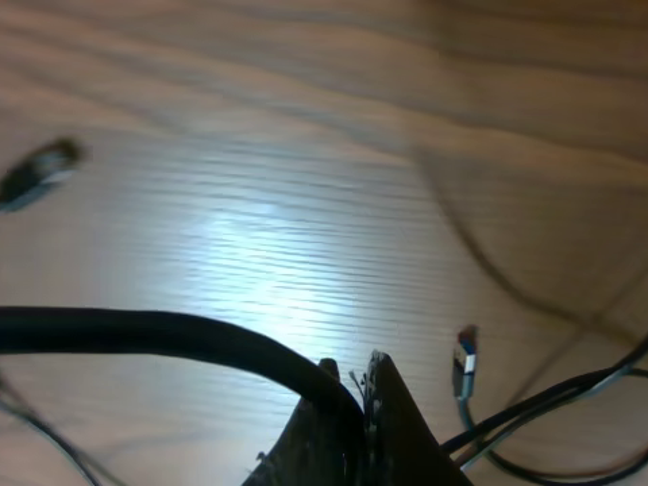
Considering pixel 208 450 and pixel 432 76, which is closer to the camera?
pixel 432 76

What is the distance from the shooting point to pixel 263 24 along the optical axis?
17.1 centimetres

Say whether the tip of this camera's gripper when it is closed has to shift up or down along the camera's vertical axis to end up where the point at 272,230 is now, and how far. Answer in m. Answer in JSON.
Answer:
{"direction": "up", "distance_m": 0.040}

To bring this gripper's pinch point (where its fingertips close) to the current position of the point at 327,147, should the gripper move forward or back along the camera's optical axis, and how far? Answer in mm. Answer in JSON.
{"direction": "forward", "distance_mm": 96}

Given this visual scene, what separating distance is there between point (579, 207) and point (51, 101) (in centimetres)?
23.6

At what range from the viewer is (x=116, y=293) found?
23.0cm

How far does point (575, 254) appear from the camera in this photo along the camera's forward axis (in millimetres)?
205

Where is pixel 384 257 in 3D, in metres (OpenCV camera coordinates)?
(0.030, 0.007, 0.212)

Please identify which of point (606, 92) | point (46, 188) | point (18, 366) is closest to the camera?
point (606, 92)

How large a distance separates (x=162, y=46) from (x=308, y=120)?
0.064 m

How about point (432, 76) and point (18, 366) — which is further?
point (18, 366)

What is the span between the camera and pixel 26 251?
0.222m

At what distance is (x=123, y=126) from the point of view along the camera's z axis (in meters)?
0.192

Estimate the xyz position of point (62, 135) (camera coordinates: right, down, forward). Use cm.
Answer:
(-11.3, -4.7, 19.6)

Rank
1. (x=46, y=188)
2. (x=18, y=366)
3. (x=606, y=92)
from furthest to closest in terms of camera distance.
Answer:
(x=18, y=366), (x=46, y=188), (x=606, y=92)

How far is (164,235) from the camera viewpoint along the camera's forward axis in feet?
0.701

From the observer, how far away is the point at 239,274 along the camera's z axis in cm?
22.1

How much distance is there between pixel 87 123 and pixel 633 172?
240 millimetres

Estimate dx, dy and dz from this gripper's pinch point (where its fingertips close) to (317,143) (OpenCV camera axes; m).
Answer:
(-0.007, -0.077, 0.095)

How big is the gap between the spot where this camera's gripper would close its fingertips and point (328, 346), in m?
0.144

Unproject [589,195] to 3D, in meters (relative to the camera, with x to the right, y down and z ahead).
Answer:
(0.121, -0.022, 0.192)

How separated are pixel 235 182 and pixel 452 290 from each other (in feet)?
0.387

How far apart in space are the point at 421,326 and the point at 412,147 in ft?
0.311

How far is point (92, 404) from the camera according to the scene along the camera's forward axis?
26.5 centimetres

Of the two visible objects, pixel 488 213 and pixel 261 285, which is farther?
pixel 261 285

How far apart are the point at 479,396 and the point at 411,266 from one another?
9.6cm

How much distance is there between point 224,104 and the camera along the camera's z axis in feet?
0.608
